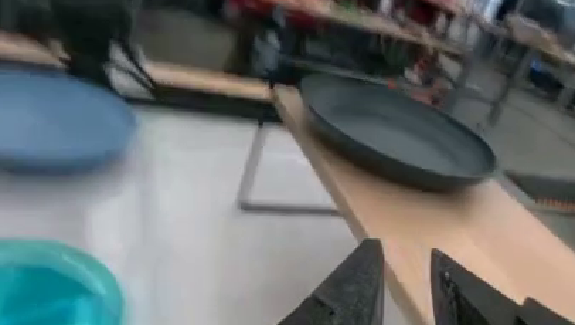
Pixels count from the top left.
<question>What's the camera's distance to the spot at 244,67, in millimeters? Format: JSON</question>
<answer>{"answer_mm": 2929}</answer>
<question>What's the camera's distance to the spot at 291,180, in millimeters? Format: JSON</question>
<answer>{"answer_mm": 600}</answer>
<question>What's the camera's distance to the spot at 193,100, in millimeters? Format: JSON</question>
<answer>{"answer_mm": 702}</answer>
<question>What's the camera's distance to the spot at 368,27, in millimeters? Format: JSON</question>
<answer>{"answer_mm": 2892}</answer>
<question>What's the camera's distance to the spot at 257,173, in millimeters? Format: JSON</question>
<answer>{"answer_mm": 588}</answer>
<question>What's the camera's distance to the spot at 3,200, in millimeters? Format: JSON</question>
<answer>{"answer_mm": 428}</answer>
